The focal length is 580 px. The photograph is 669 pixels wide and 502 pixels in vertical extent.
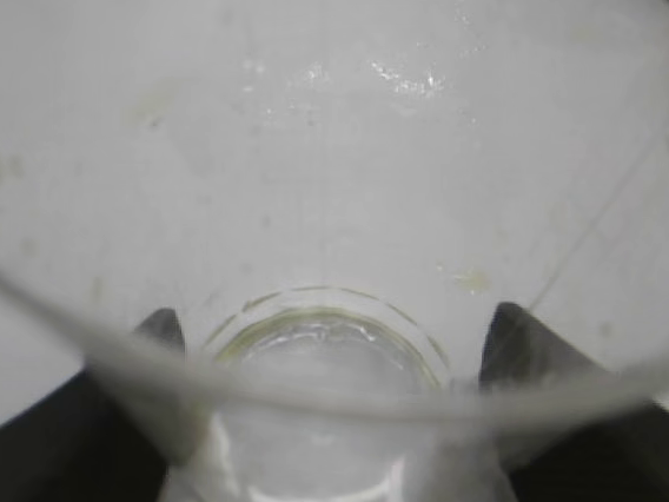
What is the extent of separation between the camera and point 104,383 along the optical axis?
0.089 metres

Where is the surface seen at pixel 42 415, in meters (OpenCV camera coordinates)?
(-0.039, 0.022, 0.080)

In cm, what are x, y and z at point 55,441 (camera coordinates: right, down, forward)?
(-3.5, 2.4, 7.4)

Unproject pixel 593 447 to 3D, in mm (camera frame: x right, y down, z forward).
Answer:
(37, 28, 82)

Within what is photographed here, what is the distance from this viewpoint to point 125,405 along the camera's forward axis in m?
0.090

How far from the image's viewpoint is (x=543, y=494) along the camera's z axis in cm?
9.9

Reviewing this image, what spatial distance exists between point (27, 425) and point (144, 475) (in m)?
0.028

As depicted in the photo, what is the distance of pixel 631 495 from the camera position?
7.2 centimetres

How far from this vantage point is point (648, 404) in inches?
3.32

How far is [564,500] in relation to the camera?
3.62 inches

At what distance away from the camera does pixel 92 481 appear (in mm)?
77

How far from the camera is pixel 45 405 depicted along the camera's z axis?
0.083m

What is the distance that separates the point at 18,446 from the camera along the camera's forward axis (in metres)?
0.073
